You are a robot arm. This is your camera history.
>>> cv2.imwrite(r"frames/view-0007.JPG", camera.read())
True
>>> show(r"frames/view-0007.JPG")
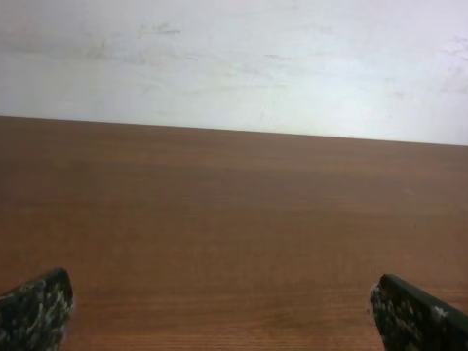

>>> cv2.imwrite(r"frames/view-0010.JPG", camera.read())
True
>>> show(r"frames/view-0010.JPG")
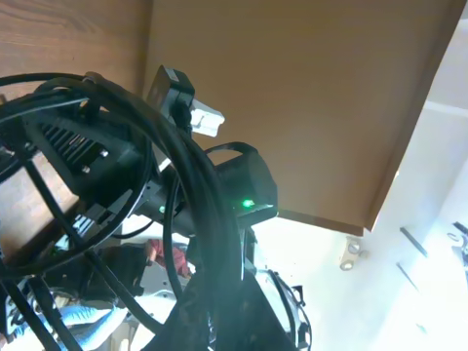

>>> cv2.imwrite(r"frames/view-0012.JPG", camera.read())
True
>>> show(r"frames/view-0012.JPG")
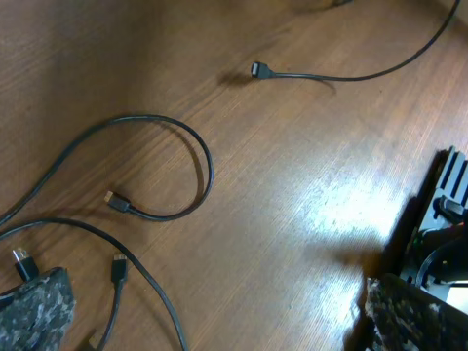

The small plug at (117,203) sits 33.6 centimetres from the camera.
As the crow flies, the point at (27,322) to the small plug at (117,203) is 27.5 centimetres.
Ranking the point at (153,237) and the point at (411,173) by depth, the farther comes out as the point at (411,173).
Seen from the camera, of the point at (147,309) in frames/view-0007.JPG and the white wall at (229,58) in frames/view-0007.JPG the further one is the white wall at (229,58) in frames/view-0007.JPG.
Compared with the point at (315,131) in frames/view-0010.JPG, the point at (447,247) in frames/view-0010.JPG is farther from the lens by 226.9 centimetres.
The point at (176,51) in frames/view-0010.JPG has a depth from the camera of 85.5 centimetres.
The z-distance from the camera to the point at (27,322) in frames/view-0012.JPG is 7.2 centimetres.
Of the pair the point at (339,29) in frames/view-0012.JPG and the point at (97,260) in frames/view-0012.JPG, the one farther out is the point at (339,29) in frames/view-0012.JPG.
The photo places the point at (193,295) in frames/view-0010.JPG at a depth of 7.5 centimetres.
